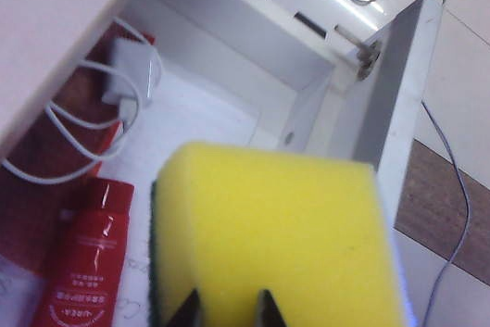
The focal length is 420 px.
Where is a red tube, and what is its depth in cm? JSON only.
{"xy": [84, 270], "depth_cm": 27.5}
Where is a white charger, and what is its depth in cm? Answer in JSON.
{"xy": [133, 71], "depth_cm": 32.7}
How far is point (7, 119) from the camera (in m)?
0.151
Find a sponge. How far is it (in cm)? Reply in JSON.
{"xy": [283, 248], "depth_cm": 11.0}
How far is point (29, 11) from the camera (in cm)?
16.6
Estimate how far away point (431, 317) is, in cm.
112.0
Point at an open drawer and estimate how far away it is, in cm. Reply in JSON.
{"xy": [390, 99], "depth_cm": 30.1}
